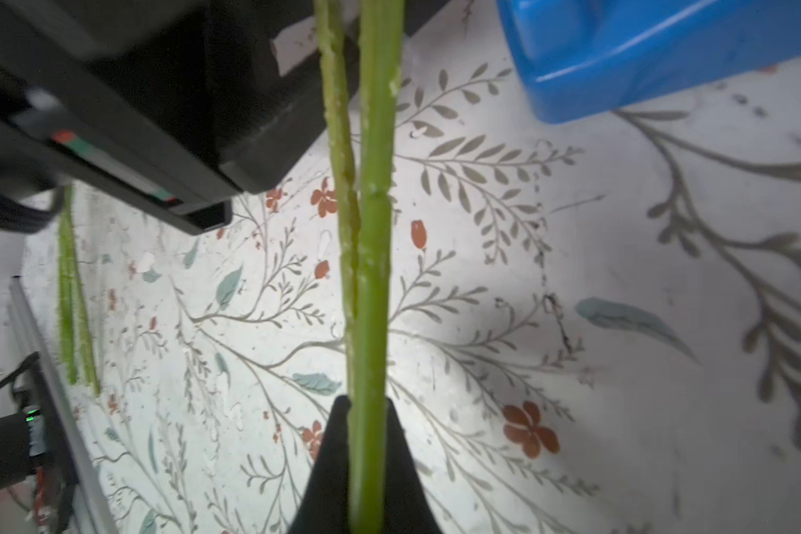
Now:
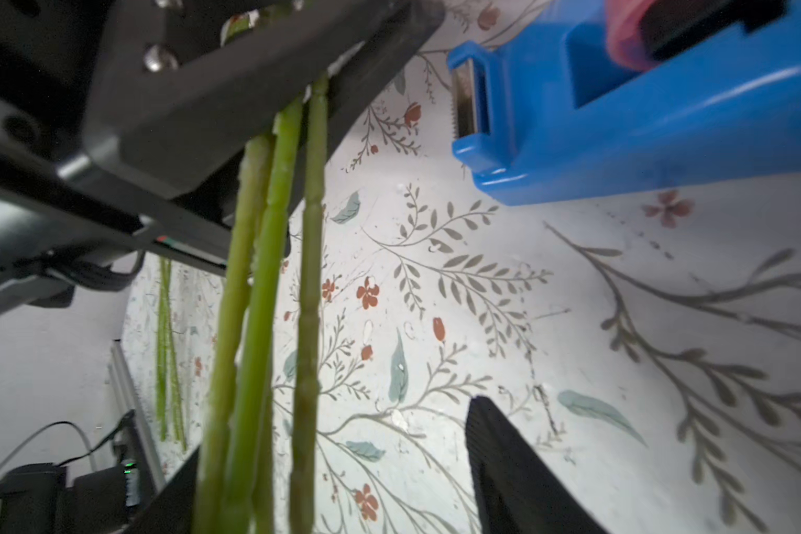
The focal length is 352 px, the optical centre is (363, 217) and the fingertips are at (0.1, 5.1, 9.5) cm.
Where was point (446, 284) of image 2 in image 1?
[431, 177]
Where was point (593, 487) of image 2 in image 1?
[617, 413]
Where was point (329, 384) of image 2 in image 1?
[273, 309]
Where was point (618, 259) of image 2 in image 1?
[682, 124]
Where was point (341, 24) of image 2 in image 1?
out of view
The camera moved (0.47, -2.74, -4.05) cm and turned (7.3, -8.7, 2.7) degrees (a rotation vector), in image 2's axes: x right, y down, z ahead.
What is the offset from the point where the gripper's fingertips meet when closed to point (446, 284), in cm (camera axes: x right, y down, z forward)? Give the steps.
In image 1: (431, 177)
Lens distortion: small, but non-square pixels can throw off triangulation
Depth by eye ≈ 16.0 cm
Right of the camera ≈ 3.7 cm
Down from the camera ≈ 2.8 cm
Offset = (right, down, depth) - fingertips = (3.7, 2.8, 16.0) - (0.1, 5.1, 9.5) = (3.6, -2.3, 6.5) cm
Would the fingertips close on that exact spot? no
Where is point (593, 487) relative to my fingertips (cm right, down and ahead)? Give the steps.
In image 1: (617, 413)
Lens distortion: small
With the camera's turn undone = (617, 413) rotated by (-7.3, 8.7, -2.7) degrees = (753, 495)
Shift in x = 753 - 593 = 160 px
Pixels from centre = 753 - 363 = 390 px
Depth = (focal length × move right - pixels from centre × move ahead) / shift = (352 × 0.47 - 390 × (-4.05)) / 160 = (165.44 - (-1579.5)) / 160 = 1744.94 / 160 = 10.9 cm
Right of the camera ≈ 7.1 cm
Down from the camera ≈ 7.8 cm
Offset = (right, down, depth) - fingertips = (7.1, 7.8, 10.9) - (0.1, 5.1, 9.5) = (7.0, 2.7, 1.4) cm
Would the fingertips close on that exact spot? no
